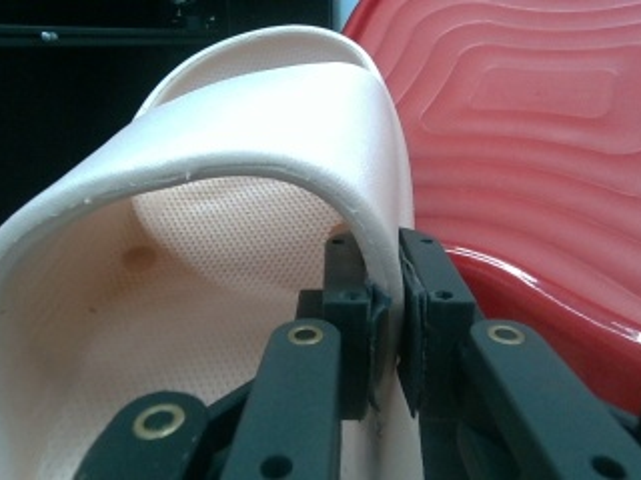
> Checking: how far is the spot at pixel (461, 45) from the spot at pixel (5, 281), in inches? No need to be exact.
Just about 10in.
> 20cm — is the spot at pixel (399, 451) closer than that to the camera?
Yes.
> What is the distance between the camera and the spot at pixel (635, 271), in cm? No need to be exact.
That's 15cm.
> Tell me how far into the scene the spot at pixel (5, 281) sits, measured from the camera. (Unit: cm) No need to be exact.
Close to 9cm.
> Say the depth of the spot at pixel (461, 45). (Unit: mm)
Looks like 258mm.
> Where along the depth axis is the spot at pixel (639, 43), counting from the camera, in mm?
Roughly 211mm from the viewpoint.
